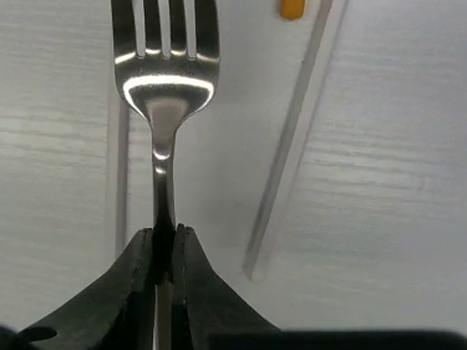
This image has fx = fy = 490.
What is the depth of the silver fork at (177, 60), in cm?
13.3
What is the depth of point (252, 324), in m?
0.077
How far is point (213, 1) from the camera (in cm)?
13.3
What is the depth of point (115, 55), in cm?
13.2
